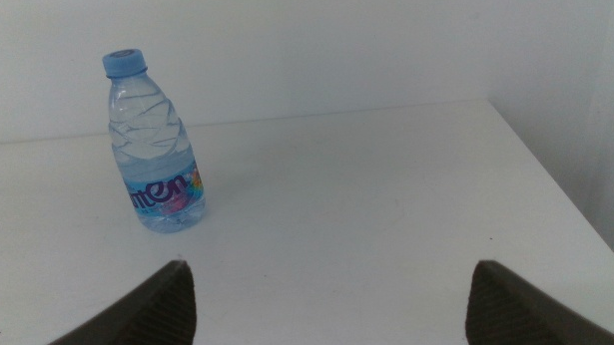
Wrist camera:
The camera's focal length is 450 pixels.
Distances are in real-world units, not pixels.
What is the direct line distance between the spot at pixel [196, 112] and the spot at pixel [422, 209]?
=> approx 36.1 centimeters
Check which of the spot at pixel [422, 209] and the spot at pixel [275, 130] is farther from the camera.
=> The spot at pixel [275, 130], it's more distant.
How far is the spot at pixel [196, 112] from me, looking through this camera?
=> Maybe 63.4 centimeters.
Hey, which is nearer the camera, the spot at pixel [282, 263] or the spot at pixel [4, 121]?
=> That's the spot at pixel [282, 263].
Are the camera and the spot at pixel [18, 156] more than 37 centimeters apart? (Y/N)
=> Y
